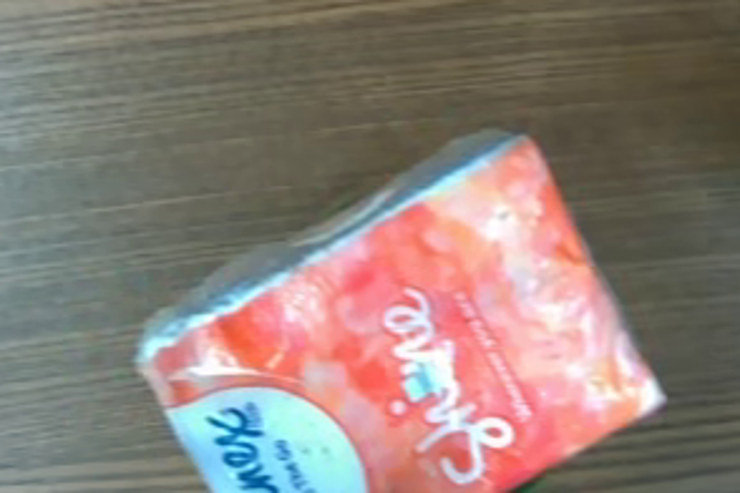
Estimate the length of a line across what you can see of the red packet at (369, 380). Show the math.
Physical size ≈ 7.0 cm
Edge pixels: (204, 476), (587, 254)
Apparent size = √((587 - 204)² + (476 - 254)²) = 443 px
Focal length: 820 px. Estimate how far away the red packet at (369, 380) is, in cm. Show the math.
Distance from the camera = focal length × physical size / apparent size = 820 × 7.0 / 443 = 13.0 cm
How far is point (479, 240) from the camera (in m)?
0.125
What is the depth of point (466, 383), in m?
0.129
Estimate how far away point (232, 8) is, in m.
0.231
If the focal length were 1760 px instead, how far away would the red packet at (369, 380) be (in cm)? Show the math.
Distance from the camera = focal length × physical size / apparent size = 1760 × 7.0 / 443 = 27.8 cm
